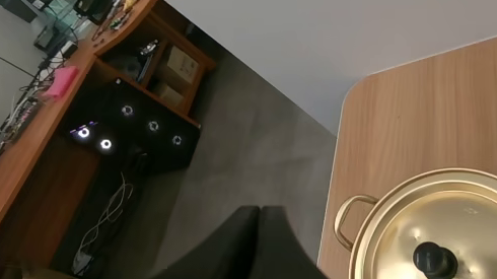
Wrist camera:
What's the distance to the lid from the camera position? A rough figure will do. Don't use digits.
Thirty-one centimetres.
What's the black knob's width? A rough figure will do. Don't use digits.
Three centimetres.
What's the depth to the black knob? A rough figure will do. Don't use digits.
Twenty-eight centimetres.
